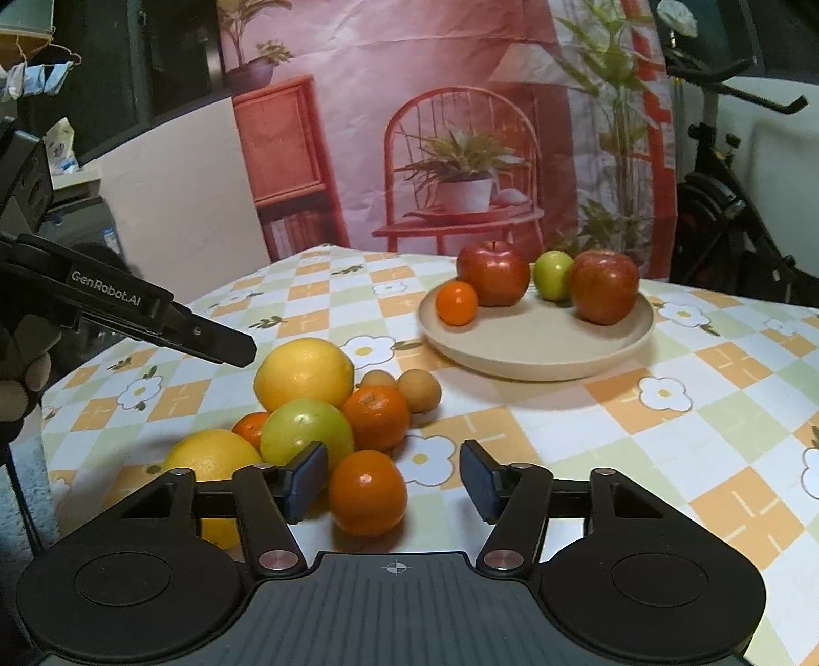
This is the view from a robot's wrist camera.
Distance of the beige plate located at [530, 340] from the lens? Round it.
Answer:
Around 0.28m.
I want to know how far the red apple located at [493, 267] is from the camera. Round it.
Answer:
Around 0.31m.
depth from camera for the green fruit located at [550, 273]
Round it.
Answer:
Around 0.31m.
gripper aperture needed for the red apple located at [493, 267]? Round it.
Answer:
Around 0.06m.
